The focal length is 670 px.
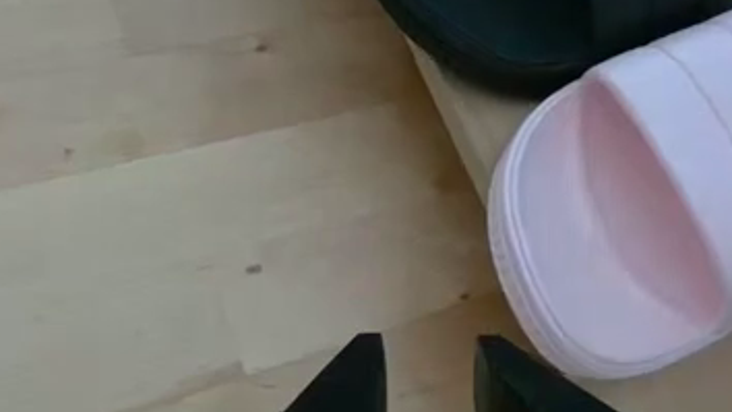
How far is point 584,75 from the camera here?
0.229m

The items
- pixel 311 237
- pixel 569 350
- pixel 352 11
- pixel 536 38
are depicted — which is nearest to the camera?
pixel 569 350

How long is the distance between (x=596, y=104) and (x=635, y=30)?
2.8cm

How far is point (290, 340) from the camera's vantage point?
0.812 ft

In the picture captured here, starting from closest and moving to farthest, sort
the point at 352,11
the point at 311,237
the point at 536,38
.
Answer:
the point at 536,38
the point at 311,237
the point at 352,11

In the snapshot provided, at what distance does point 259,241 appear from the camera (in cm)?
26.0

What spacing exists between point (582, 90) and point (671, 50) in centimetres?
3.0

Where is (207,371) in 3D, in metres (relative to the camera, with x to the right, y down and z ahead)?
(-0.056, 0.059, 0.236)

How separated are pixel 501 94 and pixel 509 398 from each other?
0.591 ft

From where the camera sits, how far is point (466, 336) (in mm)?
264

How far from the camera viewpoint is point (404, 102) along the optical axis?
11.86 inches

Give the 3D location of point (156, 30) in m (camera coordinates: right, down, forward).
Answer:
(-0.089, -0.074, 0.288)

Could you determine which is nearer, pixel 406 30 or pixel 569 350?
pixel 569 350

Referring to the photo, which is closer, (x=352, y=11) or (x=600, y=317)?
(x=600, y=317)

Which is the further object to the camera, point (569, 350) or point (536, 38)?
point (536, 38)

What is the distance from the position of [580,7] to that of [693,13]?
0.133 ft

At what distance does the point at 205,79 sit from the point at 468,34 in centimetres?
11.4

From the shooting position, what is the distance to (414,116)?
29.9 centimetres

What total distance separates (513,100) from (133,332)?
16.2cm

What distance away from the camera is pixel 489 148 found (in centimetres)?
24.4

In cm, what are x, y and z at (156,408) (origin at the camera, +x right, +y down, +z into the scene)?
(-7.2, 7.0, 22.7)

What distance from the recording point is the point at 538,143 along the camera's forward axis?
8.81 inches

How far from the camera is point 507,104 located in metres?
0.250
